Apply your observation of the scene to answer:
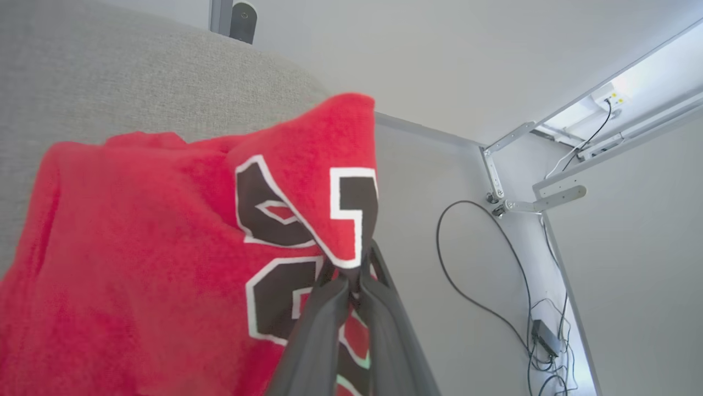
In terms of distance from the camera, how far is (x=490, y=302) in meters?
0.774

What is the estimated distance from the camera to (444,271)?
754 millimetres

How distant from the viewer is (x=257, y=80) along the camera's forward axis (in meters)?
0.306

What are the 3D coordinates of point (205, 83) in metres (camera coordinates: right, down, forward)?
(-0.144, -0.113, 0.269)

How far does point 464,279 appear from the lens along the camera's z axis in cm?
77.0

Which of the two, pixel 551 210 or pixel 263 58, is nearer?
pixel 263 58

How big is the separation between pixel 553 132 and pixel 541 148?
0.364 feet

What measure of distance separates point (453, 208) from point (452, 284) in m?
0.248

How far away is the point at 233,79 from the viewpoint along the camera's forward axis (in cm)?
29.0

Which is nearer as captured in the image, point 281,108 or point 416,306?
point 281,108

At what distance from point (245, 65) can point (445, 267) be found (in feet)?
2.275

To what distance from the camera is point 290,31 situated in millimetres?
567

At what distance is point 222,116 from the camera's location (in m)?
0.260

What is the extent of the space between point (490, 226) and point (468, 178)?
185 millimetres

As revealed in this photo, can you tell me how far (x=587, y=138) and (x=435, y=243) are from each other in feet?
3.955

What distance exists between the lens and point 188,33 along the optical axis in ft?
0.951

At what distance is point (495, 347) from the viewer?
71.6cm

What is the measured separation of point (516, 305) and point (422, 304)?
35.4 cm

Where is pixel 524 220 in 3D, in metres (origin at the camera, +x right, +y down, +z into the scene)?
(0.663, 0.091, 1.016)

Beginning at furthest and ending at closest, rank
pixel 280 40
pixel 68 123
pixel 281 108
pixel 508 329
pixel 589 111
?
pixel 589 111 → pixel 508 329 → pixel 280 40 → pixel 281 108 → pixel 68 123

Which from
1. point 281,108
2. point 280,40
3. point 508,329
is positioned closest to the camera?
point 281,108

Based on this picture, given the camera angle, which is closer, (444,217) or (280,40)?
(280,40)

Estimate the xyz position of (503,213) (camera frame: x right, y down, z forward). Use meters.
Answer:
(0.549, 0.060, 0.959)
